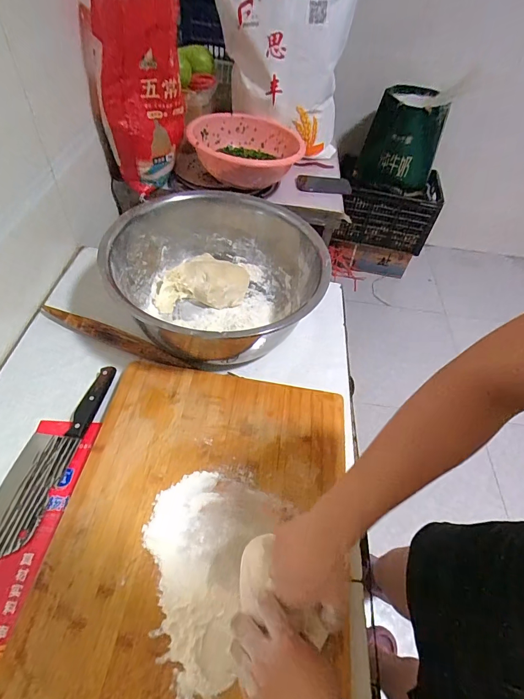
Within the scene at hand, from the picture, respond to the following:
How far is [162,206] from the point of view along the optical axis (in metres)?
0.750

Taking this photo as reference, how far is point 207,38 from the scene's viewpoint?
147.1cm

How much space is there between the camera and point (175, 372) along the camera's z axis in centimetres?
62.9

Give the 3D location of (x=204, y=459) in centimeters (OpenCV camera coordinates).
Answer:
(-8.4, 16.0, 54.2)

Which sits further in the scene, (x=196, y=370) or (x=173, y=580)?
(x=196, y=370)

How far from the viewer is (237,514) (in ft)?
1.643

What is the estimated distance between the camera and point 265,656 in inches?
12.66

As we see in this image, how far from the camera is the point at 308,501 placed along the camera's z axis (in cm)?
52.0

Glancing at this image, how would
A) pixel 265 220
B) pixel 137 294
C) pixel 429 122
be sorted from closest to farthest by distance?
pixel 137 294 → pixel 265 220 → pixel 429 122

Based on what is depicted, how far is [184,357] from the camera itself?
0.647 m

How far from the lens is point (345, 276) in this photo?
6.751 feet

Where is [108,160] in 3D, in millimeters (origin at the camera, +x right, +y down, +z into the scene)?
(-386, -476, 935)

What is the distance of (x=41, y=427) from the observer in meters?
0.569

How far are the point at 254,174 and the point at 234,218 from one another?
0.610 ft

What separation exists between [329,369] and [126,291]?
1.363ft

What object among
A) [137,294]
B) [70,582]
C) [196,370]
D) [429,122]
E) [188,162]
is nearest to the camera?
[70,582]

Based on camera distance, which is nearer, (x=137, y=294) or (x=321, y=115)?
(x=137, y=294)

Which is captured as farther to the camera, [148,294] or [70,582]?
[148,294]

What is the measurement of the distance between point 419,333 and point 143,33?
1.546m

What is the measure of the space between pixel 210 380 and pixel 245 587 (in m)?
0.313

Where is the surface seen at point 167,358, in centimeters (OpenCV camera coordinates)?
(-16.8, 1.6, 65.7)

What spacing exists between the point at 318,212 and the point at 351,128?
0.841m

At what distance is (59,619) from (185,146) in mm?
999
